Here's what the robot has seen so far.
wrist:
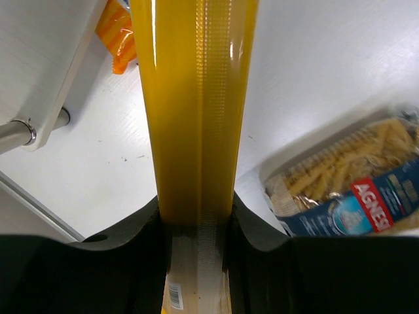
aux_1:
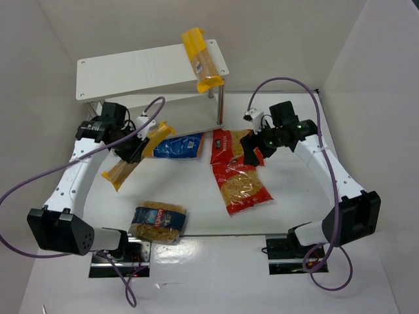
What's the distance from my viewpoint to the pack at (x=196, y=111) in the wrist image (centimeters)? 8.2 centimetres
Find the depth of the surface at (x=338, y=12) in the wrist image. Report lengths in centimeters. 26.5 centimetres
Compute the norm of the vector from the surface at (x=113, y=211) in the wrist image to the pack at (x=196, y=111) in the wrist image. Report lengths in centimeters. 34.6 centimetres
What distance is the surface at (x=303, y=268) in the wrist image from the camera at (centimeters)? 4.0 centimetres
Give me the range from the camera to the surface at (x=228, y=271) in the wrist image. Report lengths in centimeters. 12.5 centimetres
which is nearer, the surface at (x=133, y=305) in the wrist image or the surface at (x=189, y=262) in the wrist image the surface at (x=133, y=305) in the wrist image
